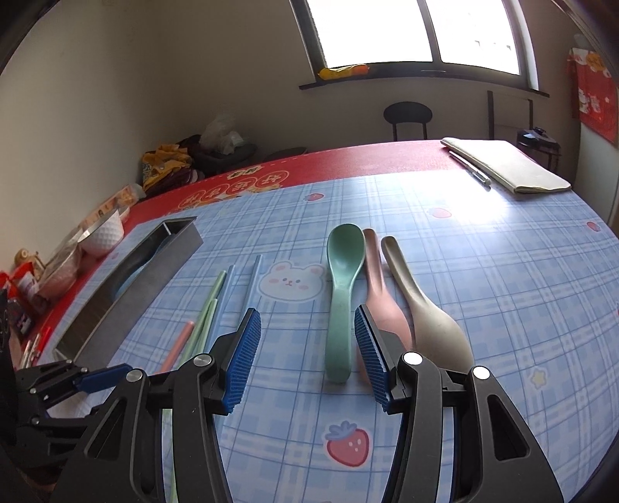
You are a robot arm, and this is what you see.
Identify whichever of the green spoon at 341,294 and the pen at 478,175 lies farther from the camera.
Options: the pen | the green spoon
Answer: the pen
What depth does the camera see the dark chair at 406,112 at?
Options: 57.7 centimetres | 231.9 centimetres | 145.9 centimetres | 91.8 centimetres
Answer: 91.8 centimetres
Camera-to-pink spoon at 377,283 range?
Options: 18.3 centimetres | 11.8 centimetres | 7.6 centimetres
Answer: 18.3 centimetres
With the beige spoon at 426,321 as zero, what's the depth of point 218,166?
Options: 87.3 centimetres | 19.7 centimetres | 41.4 centimetres
Answer: 87.3 centimetres
Quick one: depth of the white bowl at 103,236?
Options: 41.6 centimetres | 26.0 centimetres
Answer: 41.6 centimetres
What distance is point 247,335 from the camera at?
Options: 9.9 centimetres | 6.7 centimetres
Answer: 9.9 centimetres
Distance, the pen at 478,175 to the green spoon at 341,294?
Options: 31.0 centimetres | 44.9 centimetres
Answer: 31.0 centimetres
How far does point 315,403 lie from the point of view of this shot?
Options: 7.6 centimetres | 12.9 centimetres | 4.5 centimetres
Answer: 12.9 centimetres
